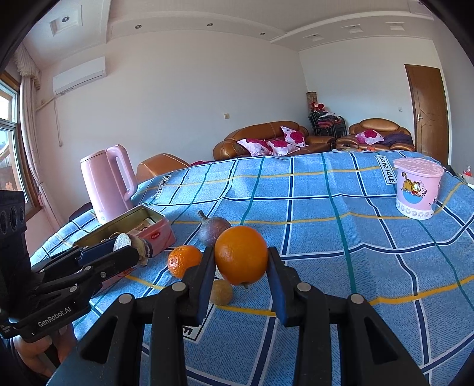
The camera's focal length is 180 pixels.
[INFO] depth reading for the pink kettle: 44 centimeters
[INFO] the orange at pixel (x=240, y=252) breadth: 3 centimeters
